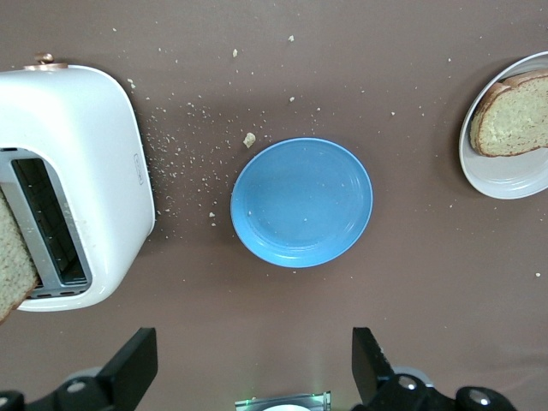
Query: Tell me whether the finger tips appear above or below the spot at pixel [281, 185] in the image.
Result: Below
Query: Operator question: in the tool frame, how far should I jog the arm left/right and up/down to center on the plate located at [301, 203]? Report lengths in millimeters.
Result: 46 millimeters to the right, then 43 millimeters up
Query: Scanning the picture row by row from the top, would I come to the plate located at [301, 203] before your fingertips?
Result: Yes
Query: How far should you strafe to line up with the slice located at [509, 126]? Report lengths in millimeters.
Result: 314 millimeters to the right
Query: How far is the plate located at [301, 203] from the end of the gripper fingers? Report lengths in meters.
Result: 0.325 meters
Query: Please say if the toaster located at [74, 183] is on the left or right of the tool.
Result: Left
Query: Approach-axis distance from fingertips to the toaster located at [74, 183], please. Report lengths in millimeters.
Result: 121 millimeters
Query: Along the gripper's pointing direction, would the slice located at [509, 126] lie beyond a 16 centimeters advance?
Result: Yes
